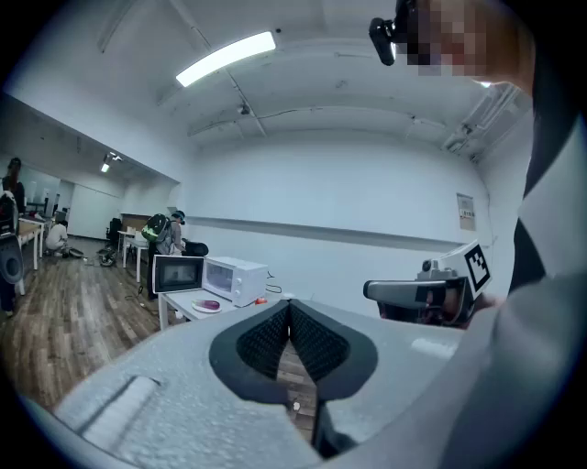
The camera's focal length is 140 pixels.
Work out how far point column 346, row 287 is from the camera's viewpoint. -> I'd estimate 5.5 ft.
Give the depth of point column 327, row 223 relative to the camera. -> Approximately 5.8 ft.
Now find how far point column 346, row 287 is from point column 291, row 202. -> ~4.5 ft
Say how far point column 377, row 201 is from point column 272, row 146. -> I'd say 6.2 ft.
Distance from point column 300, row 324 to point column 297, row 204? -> roughly 6.1 ft
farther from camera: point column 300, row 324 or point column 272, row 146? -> point column 272, row 146
